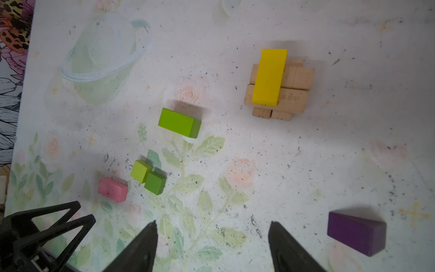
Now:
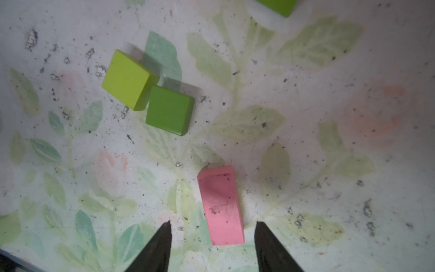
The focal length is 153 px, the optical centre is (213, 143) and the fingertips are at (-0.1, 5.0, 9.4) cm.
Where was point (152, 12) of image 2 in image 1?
[149, 142]
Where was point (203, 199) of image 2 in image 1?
[175, 225]
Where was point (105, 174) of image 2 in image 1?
[131, 216]
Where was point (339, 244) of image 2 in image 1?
[246, 245]
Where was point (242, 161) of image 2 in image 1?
[190, 201]
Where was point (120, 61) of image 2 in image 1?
[136, 164]
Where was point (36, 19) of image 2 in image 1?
[108, 150]
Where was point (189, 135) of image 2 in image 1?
[166, 191]
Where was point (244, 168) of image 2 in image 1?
[191, 205]
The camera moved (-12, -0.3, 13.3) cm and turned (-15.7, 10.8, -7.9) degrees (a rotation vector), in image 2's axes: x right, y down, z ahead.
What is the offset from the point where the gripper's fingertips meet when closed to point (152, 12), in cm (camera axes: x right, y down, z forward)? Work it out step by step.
In image 1: (149, 142)
Lens distortion: small, but non-square pixels can throw off triangulation
Depth by eye ≈ 11.6 cm
Right of the camera ≈ -4.6 cm
Down from the camera ≈ -9.3 cm
Offset = (right, down, depth) − fingertips = (-4.6, -9.3, 11.6) − (-0.1, 5.0, 9.4) = (-4.5, -14.3, 2.2) cm
If I closed now, would that point be between the fingertips? no
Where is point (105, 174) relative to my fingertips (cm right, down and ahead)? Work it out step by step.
In image 1: (131, 216)
Lens distortion: small
Corrected for the turn = (131, 216) rotated by (15.7, -10.8, 7.9) degrees = (91, 161)
Shift in x = 91 − 105 = -14 px
Pixels from centre = 91 − 213 = -122 px
Depth = (focal length × move right − pixels from centre × move ahead) ÷ shift = (153 × (-12) − (-122) × 13.3) ÷ (-14) = (-1836 − (-1622.6)) ÷ (-14) = -213.4 ÷ (-14) = 15.2 cm
Right of the camera ≈ -10.7 cm
Down from the camera ≈ 2.9 cm
Offset = (right, down, depth) − fingertips = (-10.7, 2.9, 15.2) − (-0.1, 5.0, 9.4) = (-10.6, -2.1, 5.8) cm
If I closed now, would that point be between the fingertips? no
